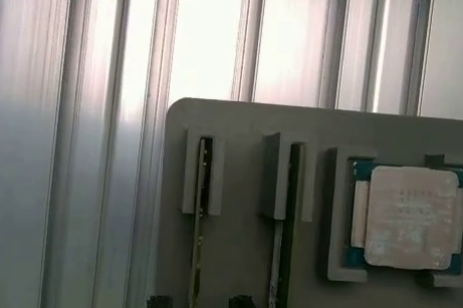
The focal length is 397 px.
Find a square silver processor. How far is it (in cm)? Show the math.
Position in the image: (409, 217)
Opposite edges: (410, 269), (419, 167)
Apparent span = √((419 − 410)² + (269 − 167)²) = 102 px
True span ≈ 4.3 cm
Depth = focal length × true span / apparent span = 397 × 4.3 / 102 = 16.7 cm
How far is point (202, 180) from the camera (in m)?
0.156
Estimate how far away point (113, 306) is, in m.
0.184
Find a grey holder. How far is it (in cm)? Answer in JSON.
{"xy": [241, 273], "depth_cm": 17.5}
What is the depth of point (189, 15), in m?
0.183
